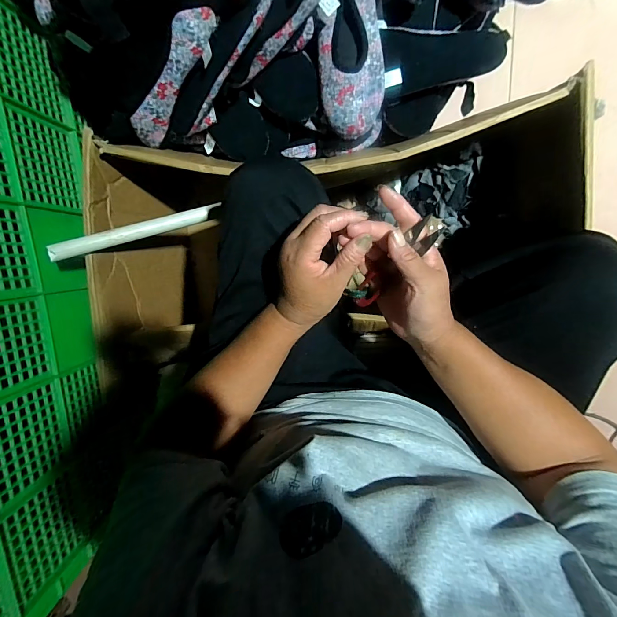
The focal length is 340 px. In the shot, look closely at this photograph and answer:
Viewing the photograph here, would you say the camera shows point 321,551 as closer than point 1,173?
Yes

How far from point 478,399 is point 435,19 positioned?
61.5cm

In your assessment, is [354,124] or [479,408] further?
[354,124]

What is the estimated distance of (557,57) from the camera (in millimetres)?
767

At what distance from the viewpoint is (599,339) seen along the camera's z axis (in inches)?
14.20

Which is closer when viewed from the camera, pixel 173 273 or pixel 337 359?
pixel 337 359

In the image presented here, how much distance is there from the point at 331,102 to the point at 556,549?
581 mm

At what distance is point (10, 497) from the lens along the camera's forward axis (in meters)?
0.48

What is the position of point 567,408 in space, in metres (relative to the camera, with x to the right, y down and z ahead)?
(0.263, 0.101, 0.341)

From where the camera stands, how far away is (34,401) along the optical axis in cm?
52.3

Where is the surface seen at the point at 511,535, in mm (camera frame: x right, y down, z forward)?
(146, 163, 241)

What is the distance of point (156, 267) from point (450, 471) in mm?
622

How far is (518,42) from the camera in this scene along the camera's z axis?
0.77m

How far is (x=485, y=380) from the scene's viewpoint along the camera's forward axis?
335mm

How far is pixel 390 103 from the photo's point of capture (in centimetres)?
56.8

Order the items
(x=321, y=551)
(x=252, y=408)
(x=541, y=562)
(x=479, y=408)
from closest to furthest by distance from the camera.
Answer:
(x=321, y=551) → (x=541, y=562) → (x=479, y=408) → (x=252, y=408)

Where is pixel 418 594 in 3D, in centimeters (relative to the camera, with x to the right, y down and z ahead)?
(6.1, 16.0, 18.7)

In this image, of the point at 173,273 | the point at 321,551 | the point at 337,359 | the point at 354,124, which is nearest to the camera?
the point at 321,551

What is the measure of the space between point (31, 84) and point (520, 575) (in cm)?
89.8

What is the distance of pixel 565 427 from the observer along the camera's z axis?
33.2 cm

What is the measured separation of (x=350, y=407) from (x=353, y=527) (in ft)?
0.55

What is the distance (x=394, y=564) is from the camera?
20.1cm

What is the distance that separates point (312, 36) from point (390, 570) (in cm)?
66.3
